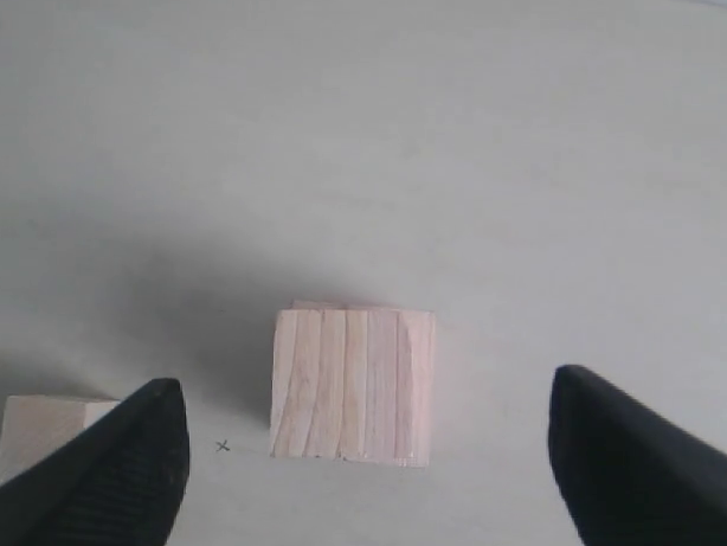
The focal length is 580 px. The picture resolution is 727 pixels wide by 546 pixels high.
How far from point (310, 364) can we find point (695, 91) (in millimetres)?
336

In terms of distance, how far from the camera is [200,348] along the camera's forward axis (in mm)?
392

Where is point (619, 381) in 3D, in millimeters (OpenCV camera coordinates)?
(162, 69, 376)

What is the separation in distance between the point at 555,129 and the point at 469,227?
3.62 inches

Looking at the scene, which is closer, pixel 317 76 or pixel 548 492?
pixel 548 492

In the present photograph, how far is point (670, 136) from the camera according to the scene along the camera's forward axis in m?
0.399

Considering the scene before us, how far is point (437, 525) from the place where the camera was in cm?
36.8

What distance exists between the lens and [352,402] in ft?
0.805

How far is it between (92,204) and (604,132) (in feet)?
1.179

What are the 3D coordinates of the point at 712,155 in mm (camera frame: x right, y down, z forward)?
(234, -79, 396)

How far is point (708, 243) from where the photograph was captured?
1.270 ft

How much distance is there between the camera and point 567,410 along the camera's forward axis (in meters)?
0.111

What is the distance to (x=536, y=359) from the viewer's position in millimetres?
381

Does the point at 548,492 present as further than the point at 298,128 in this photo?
No

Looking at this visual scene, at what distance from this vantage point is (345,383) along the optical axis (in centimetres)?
24.7

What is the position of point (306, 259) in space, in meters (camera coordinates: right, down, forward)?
(-0.039, -0.009, 0.398)

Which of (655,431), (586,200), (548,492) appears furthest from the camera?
(586,200)

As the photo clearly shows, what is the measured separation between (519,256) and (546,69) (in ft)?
0.446

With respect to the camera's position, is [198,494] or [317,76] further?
[317,76]

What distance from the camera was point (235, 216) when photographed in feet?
1.330

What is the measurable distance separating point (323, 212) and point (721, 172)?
0.880 ft

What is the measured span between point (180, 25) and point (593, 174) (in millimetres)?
316

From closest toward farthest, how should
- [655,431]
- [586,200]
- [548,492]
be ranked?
1. [655,431]
2. [548,492]
3. [586,200]
